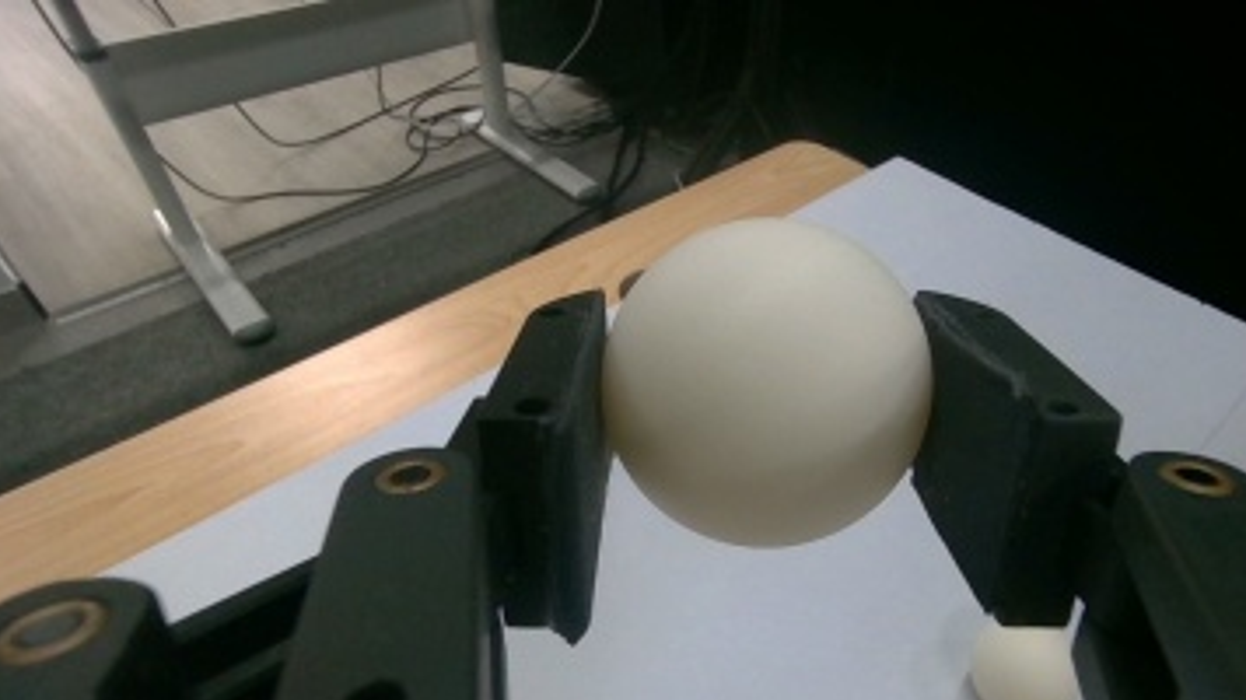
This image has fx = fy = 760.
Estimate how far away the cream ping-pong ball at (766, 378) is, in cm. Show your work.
Actual size ≈ 4.5 cm
Endpoints: (766, 218), (766, 544)
Apparent size = 544 - 218 = 326 px
Distance = focal length * actual size / apparent size = 760 * 4.5 / 326 = 10.5 cm
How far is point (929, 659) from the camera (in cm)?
31.7
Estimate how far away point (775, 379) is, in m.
0.096
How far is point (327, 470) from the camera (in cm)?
37.3
